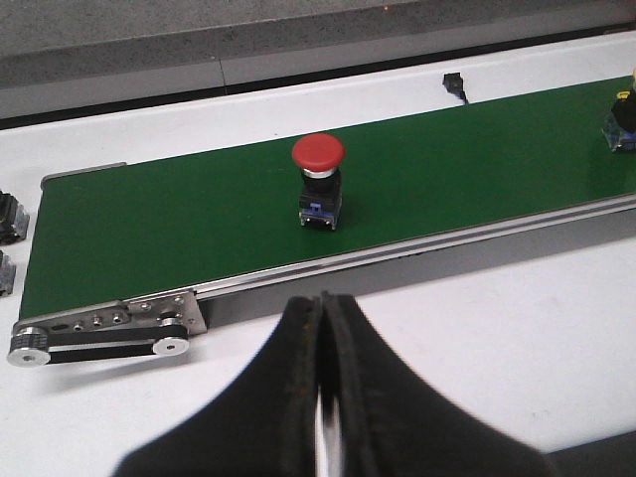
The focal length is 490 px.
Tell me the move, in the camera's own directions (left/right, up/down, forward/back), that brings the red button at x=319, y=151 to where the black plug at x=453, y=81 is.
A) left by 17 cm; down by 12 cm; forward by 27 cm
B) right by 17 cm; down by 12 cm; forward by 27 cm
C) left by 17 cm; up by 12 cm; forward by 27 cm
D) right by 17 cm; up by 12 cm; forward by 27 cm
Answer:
D
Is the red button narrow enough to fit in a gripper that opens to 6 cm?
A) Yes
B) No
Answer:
A
